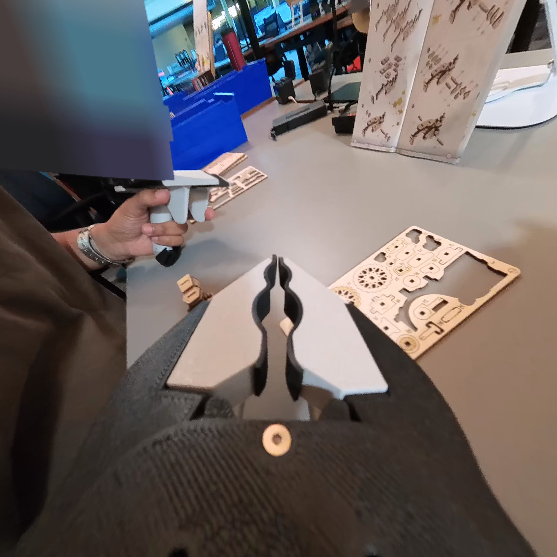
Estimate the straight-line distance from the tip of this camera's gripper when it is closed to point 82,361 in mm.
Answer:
260

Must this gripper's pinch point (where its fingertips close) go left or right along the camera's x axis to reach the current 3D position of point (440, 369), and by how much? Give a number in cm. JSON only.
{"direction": "right", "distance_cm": 10.5}

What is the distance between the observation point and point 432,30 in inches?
10.02

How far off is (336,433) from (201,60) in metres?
1.598

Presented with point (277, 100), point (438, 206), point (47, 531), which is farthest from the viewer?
point (277, 100)

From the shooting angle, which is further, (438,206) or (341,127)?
(341,127)

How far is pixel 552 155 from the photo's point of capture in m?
0.232

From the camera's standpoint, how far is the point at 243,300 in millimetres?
96

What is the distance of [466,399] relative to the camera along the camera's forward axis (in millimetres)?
137

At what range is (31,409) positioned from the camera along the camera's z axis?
201 mm

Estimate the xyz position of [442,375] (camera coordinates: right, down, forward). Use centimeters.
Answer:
(10.4, 6.2, 14.9)

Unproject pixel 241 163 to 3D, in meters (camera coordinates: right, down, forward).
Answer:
(-0.086, -0.263, 0.536)

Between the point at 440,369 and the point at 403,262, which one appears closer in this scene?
the point at 440,369

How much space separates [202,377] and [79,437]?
0.809ft

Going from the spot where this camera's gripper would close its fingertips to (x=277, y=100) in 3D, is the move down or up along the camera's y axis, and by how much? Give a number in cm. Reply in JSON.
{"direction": "up", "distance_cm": 57.6}

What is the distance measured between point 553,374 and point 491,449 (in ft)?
0.187

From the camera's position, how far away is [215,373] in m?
0.068

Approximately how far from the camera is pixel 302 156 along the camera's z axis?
17.43 inches

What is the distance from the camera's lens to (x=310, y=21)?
1968 millimetres

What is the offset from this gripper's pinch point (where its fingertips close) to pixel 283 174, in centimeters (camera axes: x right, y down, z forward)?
(1.0, -17.3, 26.8)

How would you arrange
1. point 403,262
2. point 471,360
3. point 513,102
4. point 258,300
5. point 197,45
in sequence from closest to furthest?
point 258,300, point 471,360, point 403,262, point 513,102, point 197,45

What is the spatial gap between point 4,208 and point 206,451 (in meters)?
0.365

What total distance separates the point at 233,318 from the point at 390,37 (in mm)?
410

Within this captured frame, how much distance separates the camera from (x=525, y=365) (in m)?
0.138

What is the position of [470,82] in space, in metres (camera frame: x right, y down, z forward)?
(0.193, -0.196, 0.234)

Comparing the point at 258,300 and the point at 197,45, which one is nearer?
the point at 258,300

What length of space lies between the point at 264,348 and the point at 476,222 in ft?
0.792
